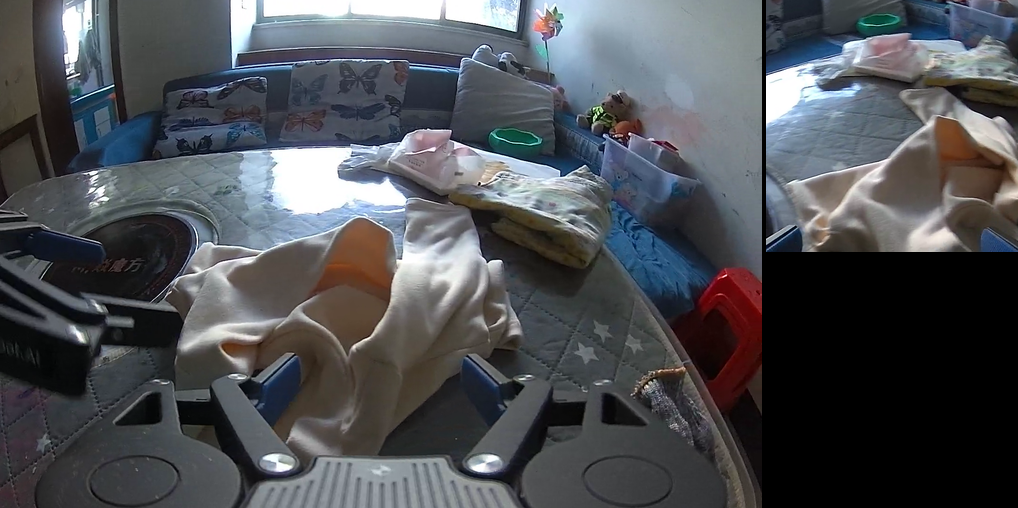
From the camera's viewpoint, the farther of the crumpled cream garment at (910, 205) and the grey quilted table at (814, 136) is the grey quilted table.
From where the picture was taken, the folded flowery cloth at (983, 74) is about 485 millimeters away.
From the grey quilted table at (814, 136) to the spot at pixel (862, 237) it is 197 millimeters.
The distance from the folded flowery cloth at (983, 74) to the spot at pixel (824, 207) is 366 millimeters.
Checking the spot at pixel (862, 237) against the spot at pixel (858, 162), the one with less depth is the spot at pixel (862, 237).
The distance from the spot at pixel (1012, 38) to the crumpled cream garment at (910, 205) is 1470 millimeters.
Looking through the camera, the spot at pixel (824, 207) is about 249 millimeters away.
